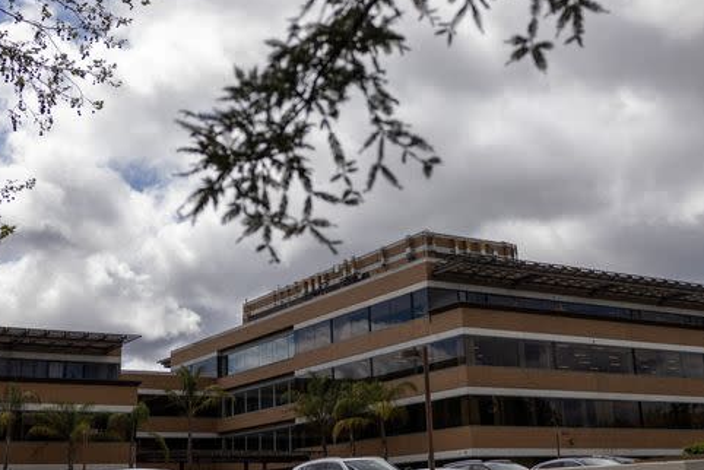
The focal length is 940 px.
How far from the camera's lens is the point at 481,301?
51.4 m

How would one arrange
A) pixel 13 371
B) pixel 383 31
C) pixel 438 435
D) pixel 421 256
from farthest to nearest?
pixel 421 256
pixel 13 371
pixel 438 435
pixel 383 31

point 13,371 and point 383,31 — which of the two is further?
point 13,371

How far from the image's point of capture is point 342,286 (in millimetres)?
57030

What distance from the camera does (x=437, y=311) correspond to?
48.6m

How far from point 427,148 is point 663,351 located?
5136 centimetres

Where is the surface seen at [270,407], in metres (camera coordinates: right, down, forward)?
(-5.32, 11.31, 61.76)

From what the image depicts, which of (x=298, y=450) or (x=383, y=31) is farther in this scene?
(x=298, y=450)

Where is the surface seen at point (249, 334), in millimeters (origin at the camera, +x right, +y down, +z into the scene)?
(-7207, 6977, 65693)

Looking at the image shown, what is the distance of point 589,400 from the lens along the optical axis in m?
49.5

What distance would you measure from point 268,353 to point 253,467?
25.1ft

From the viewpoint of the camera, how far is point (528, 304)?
175 ft

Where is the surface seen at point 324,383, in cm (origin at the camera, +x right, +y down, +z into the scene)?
(-150, 813, 5187)

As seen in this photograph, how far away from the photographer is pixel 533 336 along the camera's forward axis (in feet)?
160

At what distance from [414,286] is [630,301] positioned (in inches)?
607

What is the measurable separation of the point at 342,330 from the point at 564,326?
1326 cm

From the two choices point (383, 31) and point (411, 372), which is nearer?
point (383, 31)

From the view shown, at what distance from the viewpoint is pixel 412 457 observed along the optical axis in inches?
1918

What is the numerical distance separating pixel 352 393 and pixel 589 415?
12.4 metres

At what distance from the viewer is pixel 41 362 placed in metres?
56.7

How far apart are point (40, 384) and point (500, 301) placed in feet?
86.4

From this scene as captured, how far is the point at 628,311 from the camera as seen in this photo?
57.4m

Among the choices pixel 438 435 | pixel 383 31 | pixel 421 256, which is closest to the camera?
pixel 383 31
